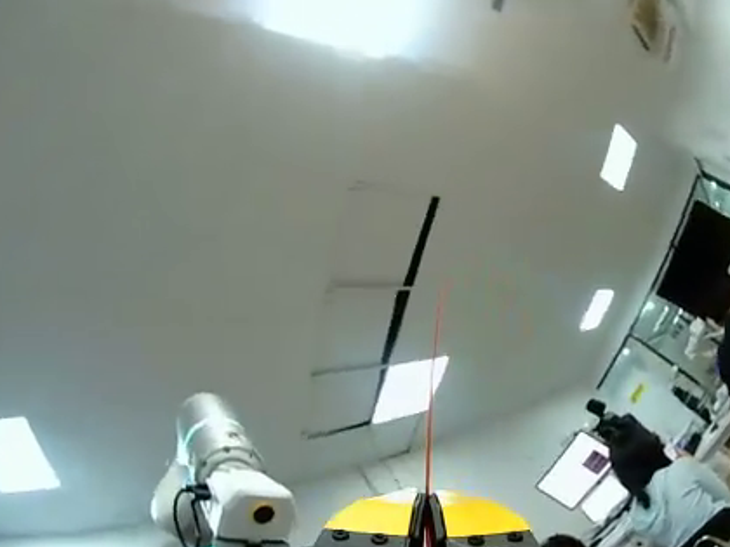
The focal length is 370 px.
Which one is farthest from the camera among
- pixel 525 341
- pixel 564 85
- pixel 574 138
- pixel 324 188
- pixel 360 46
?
pixel 525 341

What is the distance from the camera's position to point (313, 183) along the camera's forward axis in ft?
5.620

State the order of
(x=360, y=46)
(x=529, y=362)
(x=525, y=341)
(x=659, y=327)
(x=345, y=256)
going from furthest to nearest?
(x=659, y=327) → (x=529, y=362) → (x=525, y=341) → (x=345, y=256) → (x=360, y=46)

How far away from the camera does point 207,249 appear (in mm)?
1589

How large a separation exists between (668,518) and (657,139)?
4138 mm

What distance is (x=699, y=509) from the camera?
0.619 metres

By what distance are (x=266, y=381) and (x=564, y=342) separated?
353.7 cm

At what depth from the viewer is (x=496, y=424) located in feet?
12.619

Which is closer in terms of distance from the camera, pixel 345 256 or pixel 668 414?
pixel 345 256

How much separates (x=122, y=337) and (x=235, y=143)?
1.047 meters

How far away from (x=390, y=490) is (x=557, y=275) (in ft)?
8.295

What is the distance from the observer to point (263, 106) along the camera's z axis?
143.2cm

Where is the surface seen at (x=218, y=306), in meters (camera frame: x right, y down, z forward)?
(-0.736, 0.139, 1.725)

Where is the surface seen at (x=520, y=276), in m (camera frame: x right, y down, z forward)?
(1.288, 0.004, 2.872)

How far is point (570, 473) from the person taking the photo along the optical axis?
1.955 m

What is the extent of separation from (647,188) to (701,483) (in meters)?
3.931

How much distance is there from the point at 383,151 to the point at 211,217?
0.889 meters

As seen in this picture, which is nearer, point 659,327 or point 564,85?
point 564,85

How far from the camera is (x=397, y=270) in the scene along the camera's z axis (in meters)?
2.206

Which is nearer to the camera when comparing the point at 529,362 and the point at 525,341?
the point at 525,341

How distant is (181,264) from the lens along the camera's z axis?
1.550m

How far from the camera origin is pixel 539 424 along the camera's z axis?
3939 mm

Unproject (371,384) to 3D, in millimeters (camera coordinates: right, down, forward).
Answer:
(33, 791, 2543)
